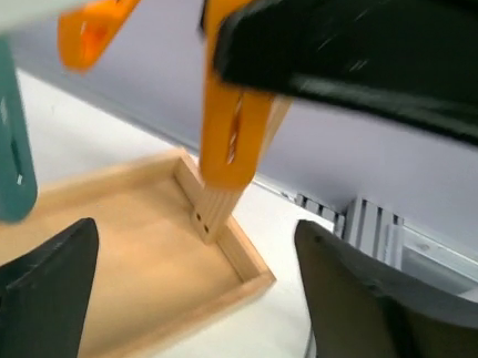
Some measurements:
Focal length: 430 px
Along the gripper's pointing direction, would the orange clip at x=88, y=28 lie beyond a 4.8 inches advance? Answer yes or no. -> no
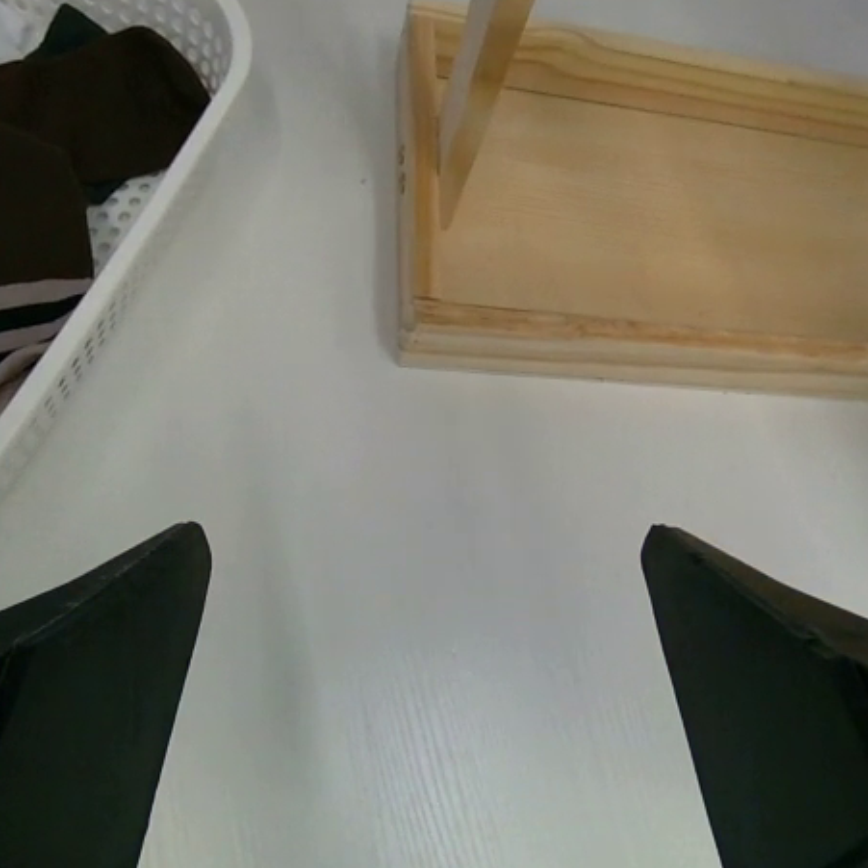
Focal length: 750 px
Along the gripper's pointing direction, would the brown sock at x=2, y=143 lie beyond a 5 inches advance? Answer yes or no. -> yes
